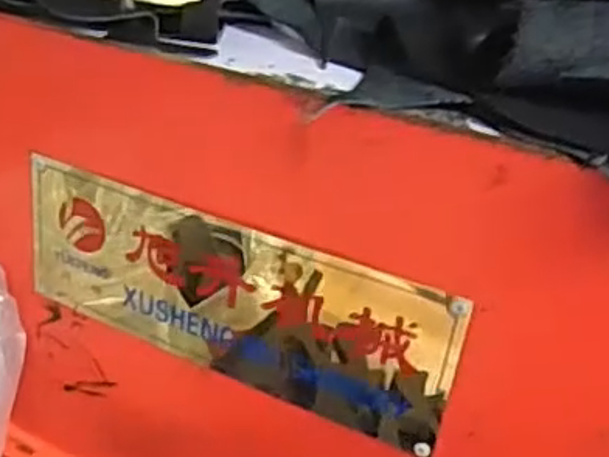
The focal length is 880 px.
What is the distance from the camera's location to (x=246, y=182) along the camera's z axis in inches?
19.13

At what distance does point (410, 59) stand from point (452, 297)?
0.424ft

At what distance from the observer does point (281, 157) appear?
469 mm

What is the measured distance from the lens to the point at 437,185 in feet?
1.444

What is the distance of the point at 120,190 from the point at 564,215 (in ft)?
0.826

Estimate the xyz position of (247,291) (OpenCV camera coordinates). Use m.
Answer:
(-0.033, 0.036, 0.512)

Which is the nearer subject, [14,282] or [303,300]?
[303,300]

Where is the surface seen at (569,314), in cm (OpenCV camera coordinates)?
(11.9, 4.0, 43.6)

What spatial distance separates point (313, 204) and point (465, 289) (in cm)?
8.7

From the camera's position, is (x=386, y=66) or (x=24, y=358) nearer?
(x=386, y=66)

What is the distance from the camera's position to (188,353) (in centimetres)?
55.2

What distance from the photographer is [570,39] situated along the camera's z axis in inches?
17.41

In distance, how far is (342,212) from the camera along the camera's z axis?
0.467m

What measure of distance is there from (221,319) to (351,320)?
0.087 m

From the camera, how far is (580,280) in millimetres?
427

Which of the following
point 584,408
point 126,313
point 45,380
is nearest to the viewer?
point 584,408

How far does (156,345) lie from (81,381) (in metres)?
0.082

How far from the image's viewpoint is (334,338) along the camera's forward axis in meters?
0.495

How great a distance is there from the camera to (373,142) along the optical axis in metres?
0.446

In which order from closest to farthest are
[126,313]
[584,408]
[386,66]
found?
[584,408], [386,66], [126,313]

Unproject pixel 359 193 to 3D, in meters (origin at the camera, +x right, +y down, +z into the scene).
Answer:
(0.026, -0.017, 0.459)

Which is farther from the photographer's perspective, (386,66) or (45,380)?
(45,380)

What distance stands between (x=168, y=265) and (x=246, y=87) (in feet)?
0.418
